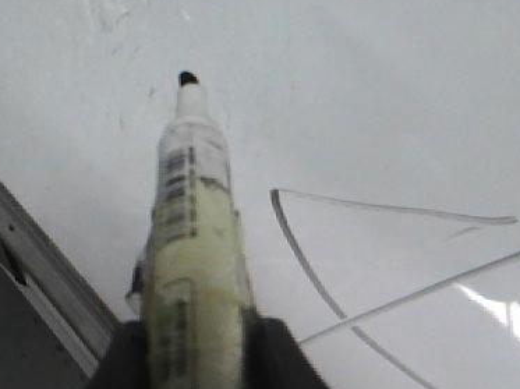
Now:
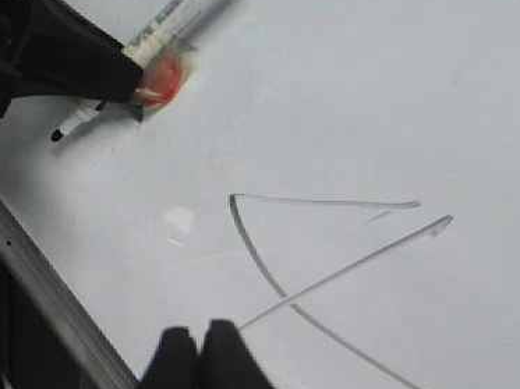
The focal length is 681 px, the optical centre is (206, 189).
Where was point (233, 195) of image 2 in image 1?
[276, 190]
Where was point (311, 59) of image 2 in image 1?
[375, 13]
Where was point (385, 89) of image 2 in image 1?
[475, 63]
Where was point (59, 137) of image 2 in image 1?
hidden
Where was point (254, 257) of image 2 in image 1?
[305, 268]
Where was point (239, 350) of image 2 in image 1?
on the gripper
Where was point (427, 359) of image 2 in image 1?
out of view
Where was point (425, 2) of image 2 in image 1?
out of view
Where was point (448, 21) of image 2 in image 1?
out of view
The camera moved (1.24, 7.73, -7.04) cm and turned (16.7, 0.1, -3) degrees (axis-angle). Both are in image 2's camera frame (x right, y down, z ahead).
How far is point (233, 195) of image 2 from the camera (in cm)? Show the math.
Same point in image 1: (276, 190)
Lens distortion: small
Without the rotation = (276, 190) rotated by (-16.7, -0.1, 3) degrees = (272, 398)
Parallax in y = 398 − 195 = 203 px
Pixels from centre = 398 − 189 = 209 px
Depth = (focal length × move down − pixels from centre × move ahead) / parallax = (681 × 7.73 − 209 × (-7.04)) / 203 = (5264.13 − (-1471.36)) / 203 = 6735.49 / 203 = 33.2 cm
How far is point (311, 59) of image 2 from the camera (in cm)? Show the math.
Same point in image 1: (375, 13)
Lens distortion: small
Without the rotation = (375, 13) rotated by (-16.7, -0.1, 3) degrees = (372, 224)
Parallax in y = 224 − 59 = 165 px
Pixels from centre = 224 − 189 = 35 px
Depth = (focal length × move down − pixels from centre × move ahead) / parallax = (681 × 7.73 − 35 × (-7.04)) / 165 = (5264.13 − (-246.4)) / 165 = 5510.53 / 165 = 33.4 cm
